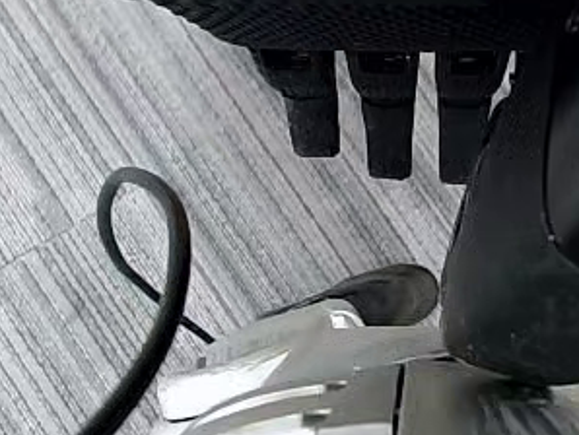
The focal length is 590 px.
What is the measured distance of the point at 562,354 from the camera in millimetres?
82

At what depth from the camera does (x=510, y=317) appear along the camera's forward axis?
0.08m

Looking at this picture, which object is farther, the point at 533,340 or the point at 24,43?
the point at 24,43

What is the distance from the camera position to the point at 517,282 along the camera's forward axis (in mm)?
74

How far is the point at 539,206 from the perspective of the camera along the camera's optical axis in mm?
63

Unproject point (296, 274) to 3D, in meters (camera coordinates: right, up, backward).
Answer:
(0.008, -0.055, -0.598)

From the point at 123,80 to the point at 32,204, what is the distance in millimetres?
143

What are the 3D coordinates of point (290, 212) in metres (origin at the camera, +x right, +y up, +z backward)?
(0.002, 0.006, -0.599)

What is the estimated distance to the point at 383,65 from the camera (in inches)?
5.17

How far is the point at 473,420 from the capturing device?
10.0 cm

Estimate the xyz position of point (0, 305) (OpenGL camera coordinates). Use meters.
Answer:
(-0.257, -0.077, -0.644)

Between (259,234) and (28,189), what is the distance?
0.22 metres

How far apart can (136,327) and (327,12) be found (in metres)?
0.58

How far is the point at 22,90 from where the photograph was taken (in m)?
0.63

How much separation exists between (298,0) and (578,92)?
33 mm

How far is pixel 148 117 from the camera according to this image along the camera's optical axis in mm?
618

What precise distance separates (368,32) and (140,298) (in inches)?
22.51

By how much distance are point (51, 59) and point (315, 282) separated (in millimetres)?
332

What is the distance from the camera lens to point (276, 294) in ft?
1.97
